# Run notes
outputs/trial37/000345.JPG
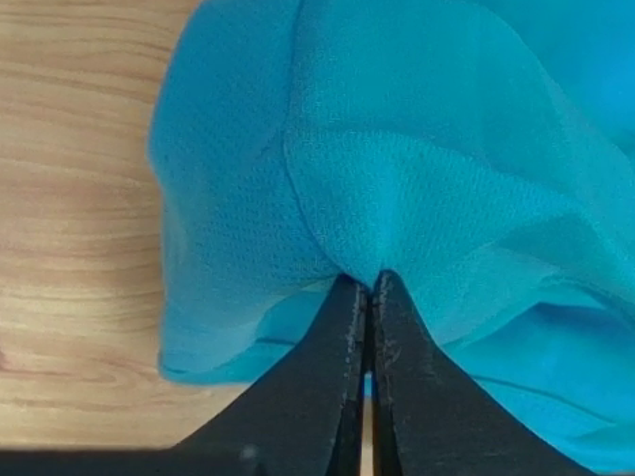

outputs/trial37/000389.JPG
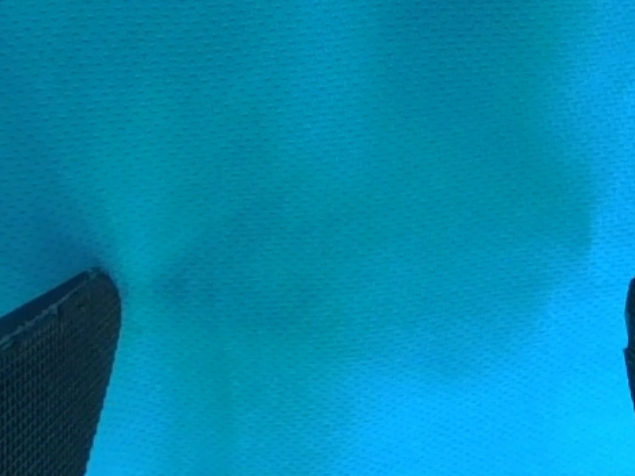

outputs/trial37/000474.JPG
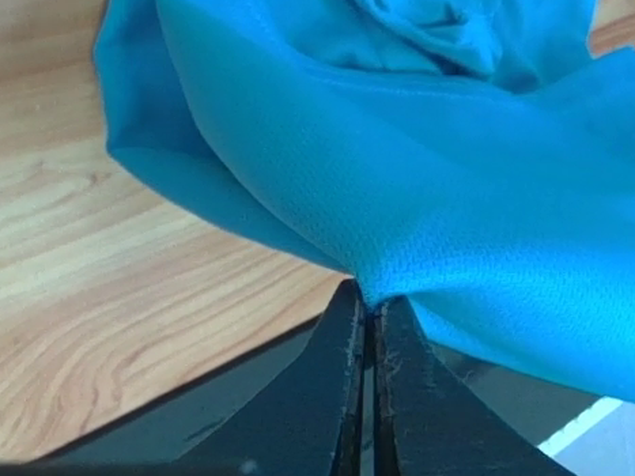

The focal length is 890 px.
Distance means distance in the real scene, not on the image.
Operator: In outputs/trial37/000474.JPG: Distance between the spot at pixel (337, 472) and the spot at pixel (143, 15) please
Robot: My estimate is 225mm.
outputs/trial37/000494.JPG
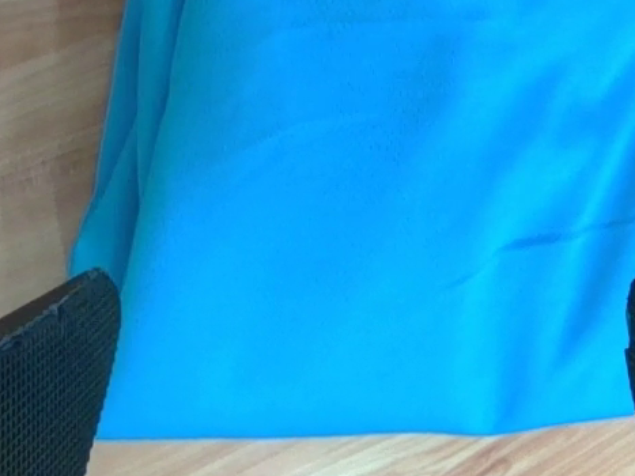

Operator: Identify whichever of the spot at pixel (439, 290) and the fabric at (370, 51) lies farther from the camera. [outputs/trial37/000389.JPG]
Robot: the spot at pixel (439, 290)
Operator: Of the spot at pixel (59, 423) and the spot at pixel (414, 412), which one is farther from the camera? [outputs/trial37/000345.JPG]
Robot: It's the spot at pixel (59, 423).
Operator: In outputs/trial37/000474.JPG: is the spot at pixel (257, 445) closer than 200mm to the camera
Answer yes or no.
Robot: Yes
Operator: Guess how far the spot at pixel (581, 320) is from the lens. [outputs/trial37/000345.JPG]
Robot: Roughly 311mm from the viewpoint.
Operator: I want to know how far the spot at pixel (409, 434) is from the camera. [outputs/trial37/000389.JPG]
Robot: Roughly 184mm.
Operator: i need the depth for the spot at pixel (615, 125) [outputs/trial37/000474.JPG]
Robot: The depth is 310mm.
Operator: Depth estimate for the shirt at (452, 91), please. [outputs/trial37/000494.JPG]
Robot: I'd estimate 241mm.
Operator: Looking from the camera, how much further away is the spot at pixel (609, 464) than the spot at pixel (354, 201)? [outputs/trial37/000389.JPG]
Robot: Just about 43mm.
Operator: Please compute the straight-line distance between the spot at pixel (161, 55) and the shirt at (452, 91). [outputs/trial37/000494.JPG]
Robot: I get 81mm.
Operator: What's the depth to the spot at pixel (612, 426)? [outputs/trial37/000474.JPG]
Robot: Around 469mm.
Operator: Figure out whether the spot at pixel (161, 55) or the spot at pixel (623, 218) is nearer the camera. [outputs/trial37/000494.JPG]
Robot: The spot at pixel (161, 55), I think.
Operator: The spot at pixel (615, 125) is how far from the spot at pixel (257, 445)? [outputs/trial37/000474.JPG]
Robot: Around 263mm.
